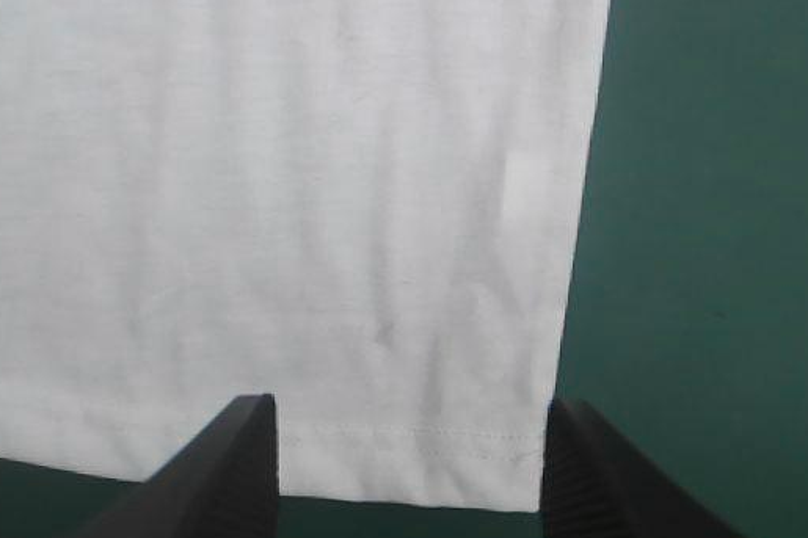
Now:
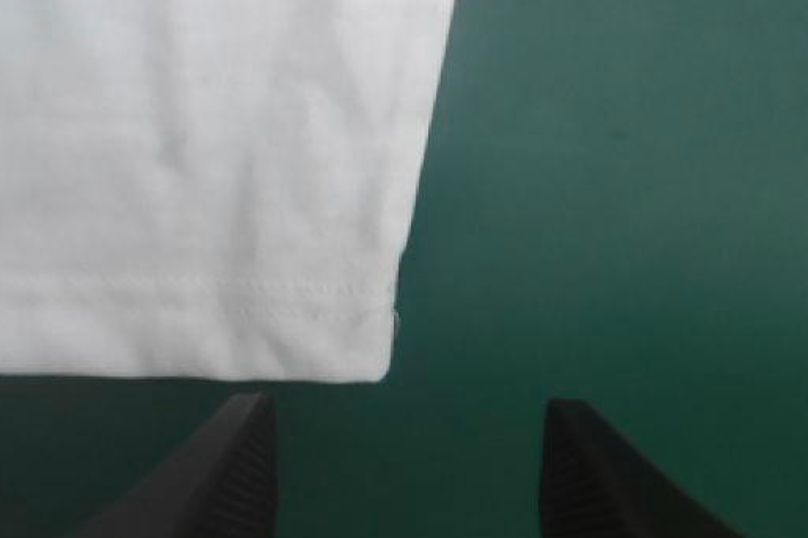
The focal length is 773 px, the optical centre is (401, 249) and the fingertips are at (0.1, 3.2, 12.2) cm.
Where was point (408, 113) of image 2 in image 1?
[548, 301]
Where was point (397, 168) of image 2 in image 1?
[542, 342]
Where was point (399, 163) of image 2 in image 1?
[543, 339]
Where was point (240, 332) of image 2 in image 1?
[431, 469]
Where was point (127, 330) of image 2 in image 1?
[354, 465]
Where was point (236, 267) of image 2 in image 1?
[428, 418]
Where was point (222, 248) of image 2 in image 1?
[418, 403]
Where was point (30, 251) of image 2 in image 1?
[293, 405]
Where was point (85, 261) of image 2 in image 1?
[327, 412]
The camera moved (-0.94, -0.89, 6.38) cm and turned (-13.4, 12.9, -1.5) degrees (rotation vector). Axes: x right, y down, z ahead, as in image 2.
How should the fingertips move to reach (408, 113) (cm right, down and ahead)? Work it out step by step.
Match in image 1: (548, 301)
Lens distortion: small
Corrected for the turn = (548, 301) rotated by (13.4, -12.9, 1.5) degrees = (373, 120)
Parallax in x = 373 - 408 = -35 px
Pixels from centre = 373 - 401 = -28 px
Depth = (focal length * move right - pixels from centre * move ahead) / parallax = (773 * (-0.94) - (-28) * 6.38) / (-35) = (-726.62 - (-178.64)) / (-35) = -547.98 / (-35) = 15.7 cm
Right of the camera = (x - centre x) * depth / focal length = (408 - 401) * 15.7 / 773 = 0.1 cm
Down from the camera = (y - centre y) * depth / focal length = (113 - 249) * 15.7 / 773 = -2.8 cm
Offset = (right, down, depth) - fingertips = (0.1, -2.8, 15.7) - (0.1, 3.2, 12.2) = (0.0, -6.0, 3.5) cm
Is that point where the fingertips would close? no
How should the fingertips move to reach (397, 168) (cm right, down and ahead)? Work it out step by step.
Match in image 1: (542, 342)
Lens distortion: small
Corrected for the turn = (542, 342) rotated by (13.4, -12.9, 1.5) degrees = (366, 161)
Parallax in x = 366 - 397 = -31 px
Pixels from centre = 366 - 401 = -35 px
Depth = (focal length * move right - pixels from centre * move ahead) / parallax = (773 * (-0.94) - (-35) * 6.38) / (-31) = (-726.62 - (-223.3)) / (-31) = -503.32 / (-31) = 16.2 cm
Right of the camera = (x - centre x) * depth / focal length = (397 - 401) * 16.2 / 773 = -0.1 cm
Down from the camera = (y - centre y) * depth / focal length = (168 - 249) * 16.2 / 773 = -1.7 cm
Offset = (right, down, depth) - fingertips = (-0.1, -1.7, 16.2) - (0.1, 3.2, 12.2) = (-0.2, -4.9, 4.0) cm
Is that point where the fingertips would close? no
